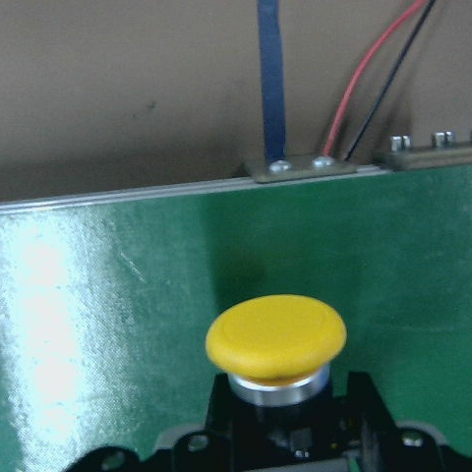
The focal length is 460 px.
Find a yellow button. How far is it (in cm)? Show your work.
Location: (273, 338)
Endpoints: (205, 343), (345, 335)
Size in the image = sqrt((345 - 205)^2 + (343 - 335)^2) = 140 px
True size: about 4.3 cm
Distance = focal length * true size / size in the image = 460 * 4.3 / 140 = 14.1 cm
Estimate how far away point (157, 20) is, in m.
0.201
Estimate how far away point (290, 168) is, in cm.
15.7
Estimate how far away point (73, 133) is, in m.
0.210
